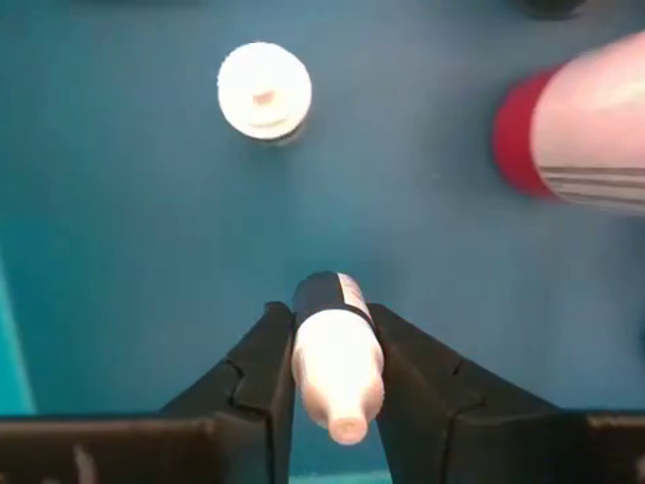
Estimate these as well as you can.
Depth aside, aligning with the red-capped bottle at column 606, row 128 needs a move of 0.044 m right and 0.048 m up.
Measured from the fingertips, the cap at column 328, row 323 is 0.025 m away.
